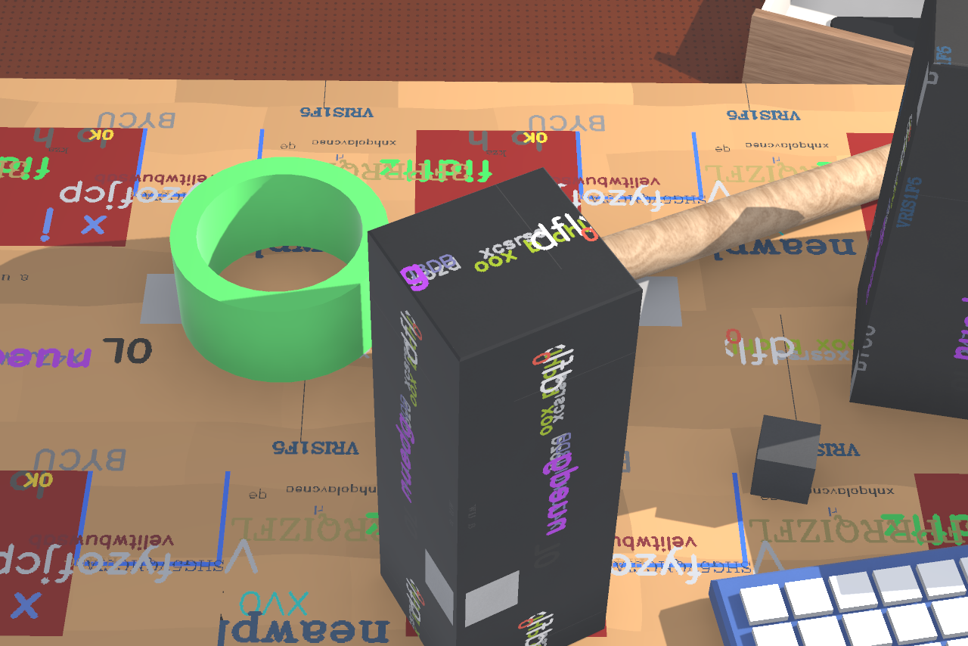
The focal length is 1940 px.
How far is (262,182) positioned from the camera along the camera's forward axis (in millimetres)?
917

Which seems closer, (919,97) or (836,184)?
(919,97)

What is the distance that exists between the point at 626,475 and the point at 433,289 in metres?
0.238

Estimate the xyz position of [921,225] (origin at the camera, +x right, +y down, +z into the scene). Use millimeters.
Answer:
(180, -40, 802)

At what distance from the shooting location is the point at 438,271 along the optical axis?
2.149 ft

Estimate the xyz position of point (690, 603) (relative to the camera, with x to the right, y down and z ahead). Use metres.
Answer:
(0.087, 0.117, 0.814)

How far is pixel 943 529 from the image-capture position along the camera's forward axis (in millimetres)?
842

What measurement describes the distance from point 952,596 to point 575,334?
0.811ft

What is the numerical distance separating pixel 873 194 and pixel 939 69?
0.736 ft

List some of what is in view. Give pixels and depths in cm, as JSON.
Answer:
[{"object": "block", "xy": [786, 459], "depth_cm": 83.5}]

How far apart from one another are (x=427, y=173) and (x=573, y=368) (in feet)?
1.119

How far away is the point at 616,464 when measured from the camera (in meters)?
0.720

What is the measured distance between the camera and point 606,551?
0.761 meters

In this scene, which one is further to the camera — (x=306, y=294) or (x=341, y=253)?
(x=341, y=253)

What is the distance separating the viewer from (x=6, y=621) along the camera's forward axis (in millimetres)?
803

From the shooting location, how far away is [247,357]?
0.882 m

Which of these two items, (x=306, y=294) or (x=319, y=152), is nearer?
(x=306, y=294)

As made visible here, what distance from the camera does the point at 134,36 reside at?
201.9cm
